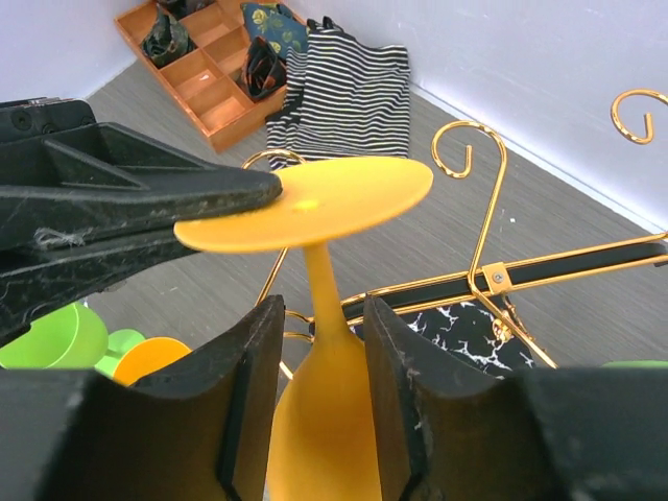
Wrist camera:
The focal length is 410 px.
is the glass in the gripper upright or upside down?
It's upside down, with its foot at the top.

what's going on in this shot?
Black gripper fingers are holding a plastic-looking wine glass in front of a gold wire rack, with a compartment tray and some fabric on the grey surface behind.

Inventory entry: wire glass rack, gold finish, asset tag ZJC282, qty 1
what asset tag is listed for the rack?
ZJC282

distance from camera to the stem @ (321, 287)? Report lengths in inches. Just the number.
5.2

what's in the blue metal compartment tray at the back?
The tray is wood-coloured, not blue; it holds dark bundled items.

